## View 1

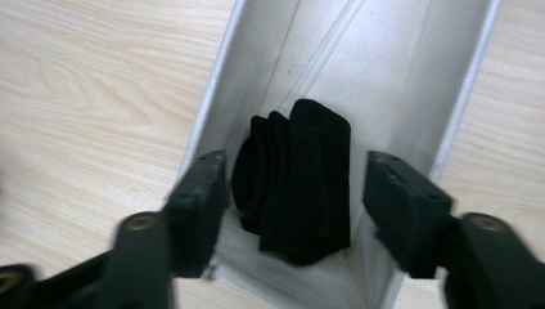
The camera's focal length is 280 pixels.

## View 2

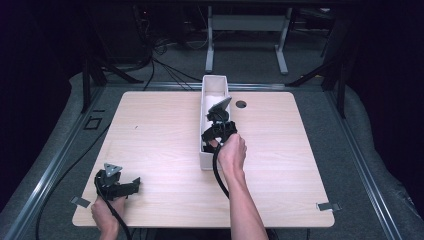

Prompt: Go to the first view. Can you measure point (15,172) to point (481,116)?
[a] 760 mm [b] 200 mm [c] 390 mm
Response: [c] 390 mm

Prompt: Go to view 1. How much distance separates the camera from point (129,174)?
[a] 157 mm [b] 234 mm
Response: [b] 234 mm

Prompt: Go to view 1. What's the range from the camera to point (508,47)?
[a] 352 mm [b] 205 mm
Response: [b] 205 mm

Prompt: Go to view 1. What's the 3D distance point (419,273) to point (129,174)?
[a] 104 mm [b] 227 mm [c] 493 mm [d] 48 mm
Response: [b] 227 mm

